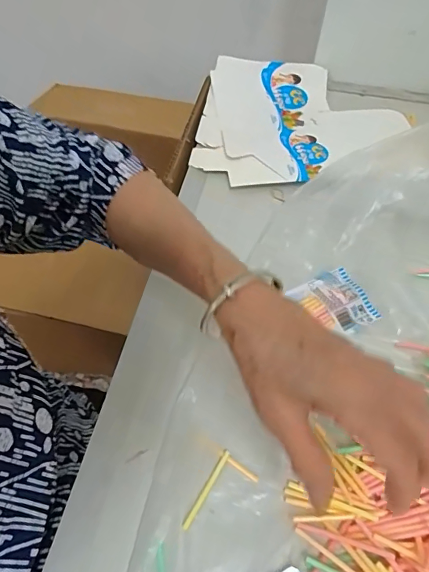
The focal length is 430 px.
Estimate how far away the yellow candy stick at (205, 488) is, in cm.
31.5
